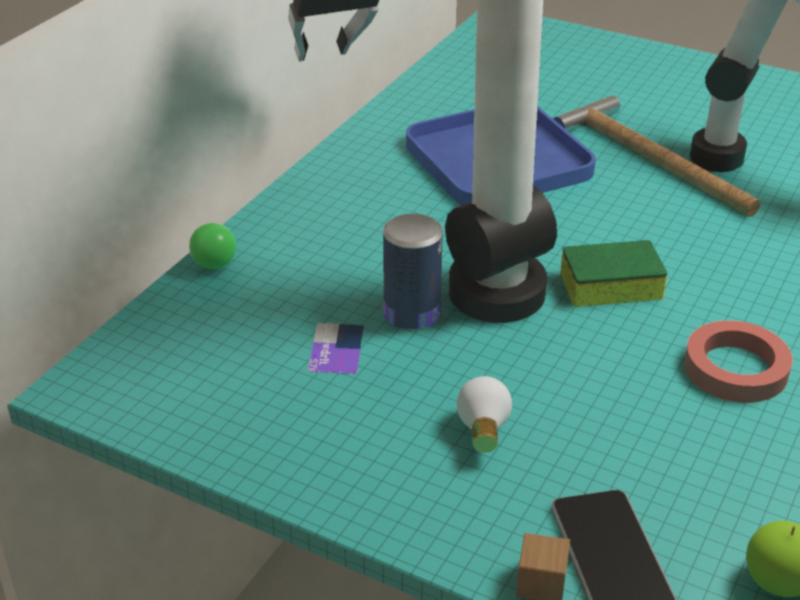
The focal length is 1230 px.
Input: What is the depth value of the ball at [212, 246]?
Output: 1.47 m.
Input: What is the depth value of the bulb at [484, 410]?
Output: 1.24 m.
Input: What is the depth value of point [455, 196]?
Output: 1.63 m.
Input: What is the depth value of the card at [336, 348]?
Output: 1.38 m.
Input: What is the depth value of point [227, 98]?
Output: 1.62 m.
Input: What is the depth value of point [92, 158]?
Output: 1.41 m.
